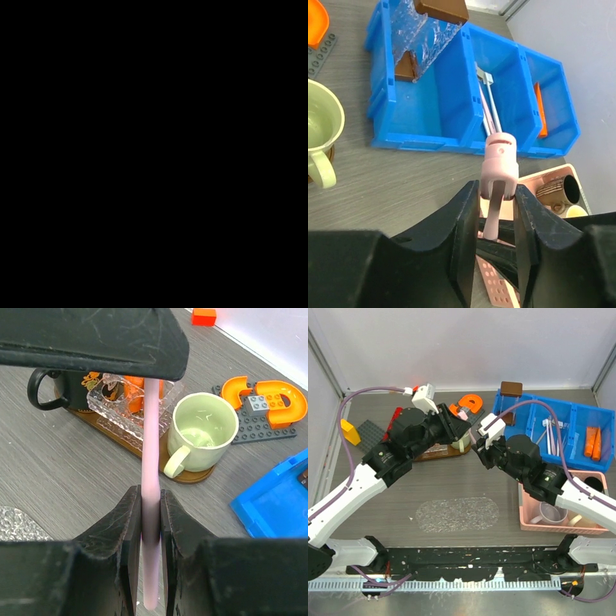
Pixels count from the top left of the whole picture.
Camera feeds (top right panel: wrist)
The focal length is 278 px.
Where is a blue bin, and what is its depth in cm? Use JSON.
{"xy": [438, 109], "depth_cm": 55.7}
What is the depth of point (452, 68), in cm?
52.9
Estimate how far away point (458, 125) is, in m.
0.500
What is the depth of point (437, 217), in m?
0.095
